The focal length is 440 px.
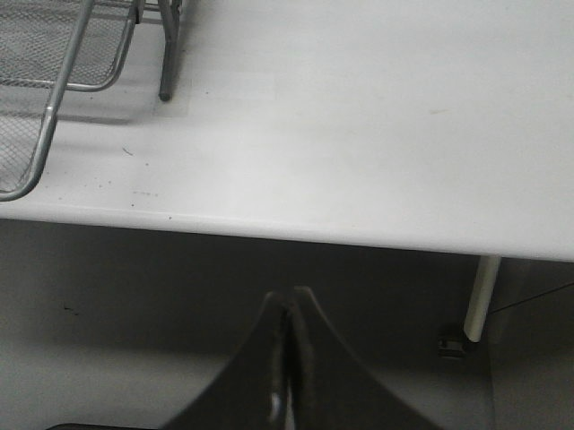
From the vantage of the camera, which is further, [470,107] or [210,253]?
[210,253]

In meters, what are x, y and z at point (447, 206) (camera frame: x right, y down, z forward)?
(0.134, 0.002, 0.364)

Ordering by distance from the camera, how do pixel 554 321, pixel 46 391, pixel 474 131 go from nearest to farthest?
pixel 474 131 → pixel 554 321 → pixel 46 391

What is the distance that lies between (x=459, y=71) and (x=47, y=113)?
0.349m

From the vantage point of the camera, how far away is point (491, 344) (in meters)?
0.906

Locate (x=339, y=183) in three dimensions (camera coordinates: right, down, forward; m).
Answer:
(0.046, -0.018, 0.369)

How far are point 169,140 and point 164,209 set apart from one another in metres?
0.064

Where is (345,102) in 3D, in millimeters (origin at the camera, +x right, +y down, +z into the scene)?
(56, -93, 401)

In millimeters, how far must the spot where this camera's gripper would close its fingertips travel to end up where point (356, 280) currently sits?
936

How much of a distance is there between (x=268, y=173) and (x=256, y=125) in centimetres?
4.8

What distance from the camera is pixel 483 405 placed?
3.058 ft

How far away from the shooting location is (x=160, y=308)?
1017mm

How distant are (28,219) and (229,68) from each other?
8.43 inches

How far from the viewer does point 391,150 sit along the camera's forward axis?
382mm

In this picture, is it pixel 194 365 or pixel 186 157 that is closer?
pixel 186 157

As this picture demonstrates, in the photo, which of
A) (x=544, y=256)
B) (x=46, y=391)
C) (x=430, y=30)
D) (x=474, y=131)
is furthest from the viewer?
(x=46, y=391)

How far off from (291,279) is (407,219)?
696mm

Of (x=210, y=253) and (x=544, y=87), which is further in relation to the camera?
(x=210, y=253)

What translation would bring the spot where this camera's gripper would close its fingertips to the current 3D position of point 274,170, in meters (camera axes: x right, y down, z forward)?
(-0.011, -0.061, 0.256)

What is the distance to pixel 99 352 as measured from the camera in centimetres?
98.7

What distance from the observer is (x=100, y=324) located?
1007mm

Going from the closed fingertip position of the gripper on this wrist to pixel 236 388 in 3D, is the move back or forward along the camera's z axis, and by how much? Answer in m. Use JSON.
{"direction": "back", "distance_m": 0.046}

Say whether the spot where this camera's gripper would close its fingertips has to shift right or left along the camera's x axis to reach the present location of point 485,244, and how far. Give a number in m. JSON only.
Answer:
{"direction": "right", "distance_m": 0.157}

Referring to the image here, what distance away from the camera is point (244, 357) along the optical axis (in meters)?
0.080

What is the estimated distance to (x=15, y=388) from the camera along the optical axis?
37.73 inches

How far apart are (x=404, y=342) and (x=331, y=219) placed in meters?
0.728

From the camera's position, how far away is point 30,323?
100.8 cm
